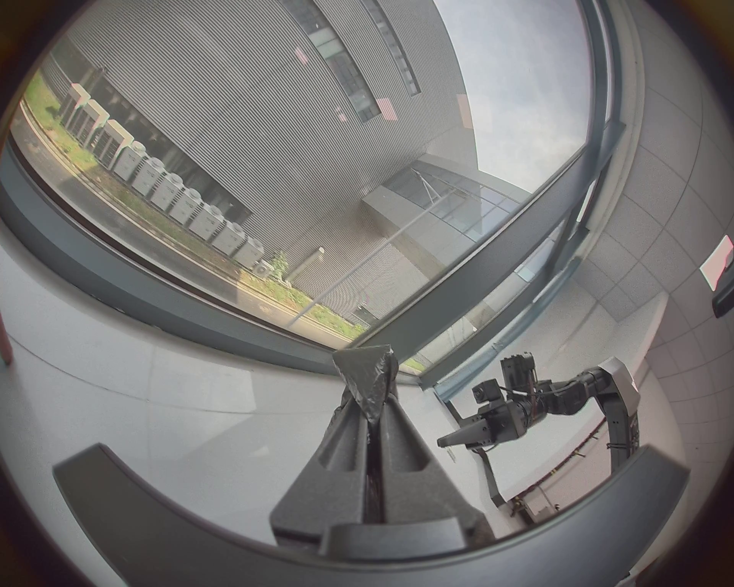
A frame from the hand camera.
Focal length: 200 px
<question>How far does the camera sit from the spot at pixel (508,373) (cm)? A rough figure will do.</question>
<answer>approx. 27 centimeters</answer>
<question>The spot at pixel (488,432): more than 12 centimeters from the lens or not?</question>
<answer>yes</answer>
<question>In the actual world, the spot at pixel (336,402) is how far from the spot at pixel (522,402) (cm)? A rough figure will do.</question>
<answer>approx. 56 centimeters</answer>
<question>Guess how far the spot at pixel (515,308) is from the lens. (in cm) A rough figure will do.</question>
<answer>approx. 184 centimeters</answer>
